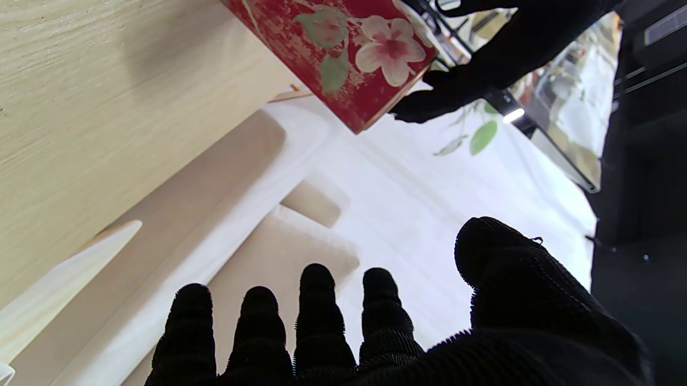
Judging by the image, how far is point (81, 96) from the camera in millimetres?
216

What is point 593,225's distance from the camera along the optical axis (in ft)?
3.504

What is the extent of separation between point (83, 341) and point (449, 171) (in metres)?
0.889

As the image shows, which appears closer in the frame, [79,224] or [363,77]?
[363,77]

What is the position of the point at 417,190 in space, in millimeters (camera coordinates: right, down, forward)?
(224, -11, 790)

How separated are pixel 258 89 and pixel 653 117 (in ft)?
11.898

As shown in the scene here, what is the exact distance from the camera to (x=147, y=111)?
29.6cm

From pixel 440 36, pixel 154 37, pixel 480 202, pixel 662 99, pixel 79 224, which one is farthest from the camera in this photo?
pixel 662 99

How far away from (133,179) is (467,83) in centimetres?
40.9

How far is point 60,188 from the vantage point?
0.913 feet

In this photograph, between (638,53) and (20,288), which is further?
(638,53)

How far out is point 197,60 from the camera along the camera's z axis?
30.0 cm

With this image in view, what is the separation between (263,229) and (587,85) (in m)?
1.820

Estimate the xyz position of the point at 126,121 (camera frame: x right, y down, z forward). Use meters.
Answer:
(-0.201, -0.071, 0.283)

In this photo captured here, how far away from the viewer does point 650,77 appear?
2.740 meters

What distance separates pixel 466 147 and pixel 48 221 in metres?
1.003

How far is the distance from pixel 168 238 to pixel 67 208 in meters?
0.193

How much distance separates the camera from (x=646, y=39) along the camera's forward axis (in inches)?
111.11

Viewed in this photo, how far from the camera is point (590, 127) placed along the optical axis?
1369 mm

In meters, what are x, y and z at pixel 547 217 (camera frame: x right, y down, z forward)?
(0.718, 0.078, 0.978)

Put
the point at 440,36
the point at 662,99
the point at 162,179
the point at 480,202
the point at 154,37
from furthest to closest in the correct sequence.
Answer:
the point at 662,99, the point at 440,36, the point at 480,202, the point at 162,179, the point at 154,37

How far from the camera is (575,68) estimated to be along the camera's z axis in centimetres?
150.0

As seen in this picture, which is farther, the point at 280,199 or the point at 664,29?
the point at 664,29
